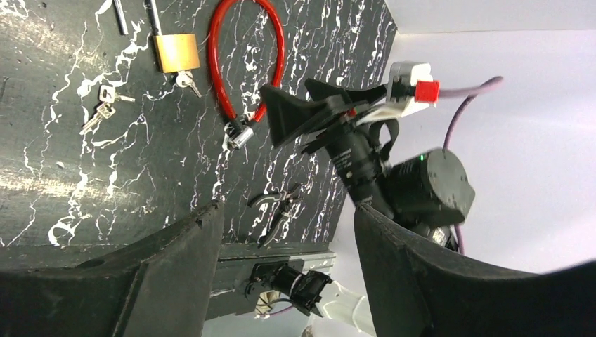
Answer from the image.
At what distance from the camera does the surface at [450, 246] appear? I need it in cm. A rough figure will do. 35 cm.
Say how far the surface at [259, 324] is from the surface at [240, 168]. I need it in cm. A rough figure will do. 41 cm.
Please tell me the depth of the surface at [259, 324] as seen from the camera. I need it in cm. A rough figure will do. 73 cm.
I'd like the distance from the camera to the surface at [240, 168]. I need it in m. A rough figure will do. 0.56 m.
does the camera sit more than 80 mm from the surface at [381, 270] Yes.
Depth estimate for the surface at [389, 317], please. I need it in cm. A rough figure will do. 10 cm.
